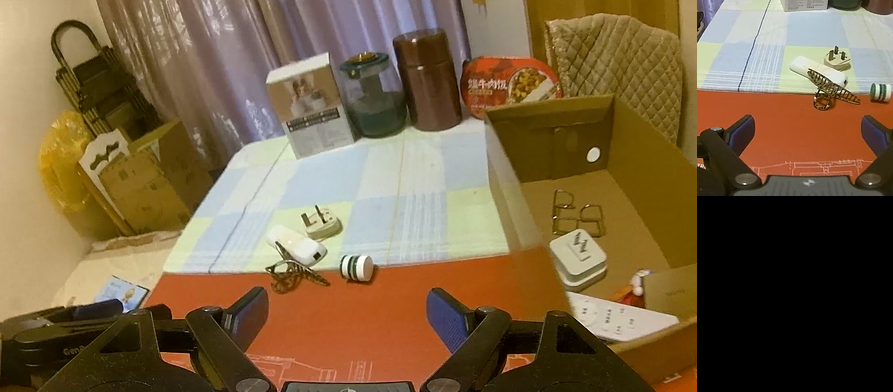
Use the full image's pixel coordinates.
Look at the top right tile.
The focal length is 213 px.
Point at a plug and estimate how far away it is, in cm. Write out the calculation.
Pixel: (837, 61)
Edges: (833, 68), (844, 51)
Size in the image = sqrt((844 - 833)^2 + (68 - 51)^2) = 20 px
Real size ≈ 4.1 cm
Distance from the camera = focal length * real size / size in the image = 213 * 4.1 / 20 = 43.7 cm
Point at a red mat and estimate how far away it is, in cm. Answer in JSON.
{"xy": [786, 122], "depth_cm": 33.1}
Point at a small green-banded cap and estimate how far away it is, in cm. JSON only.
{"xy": [881, 93], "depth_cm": 36.1}
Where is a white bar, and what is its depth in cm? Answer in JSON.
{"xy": [804, 64], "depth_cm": 41.7}
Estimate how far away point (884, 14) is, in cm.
65.5
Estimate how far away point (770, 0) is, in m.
0.67
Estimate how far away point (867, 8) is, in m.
0.67
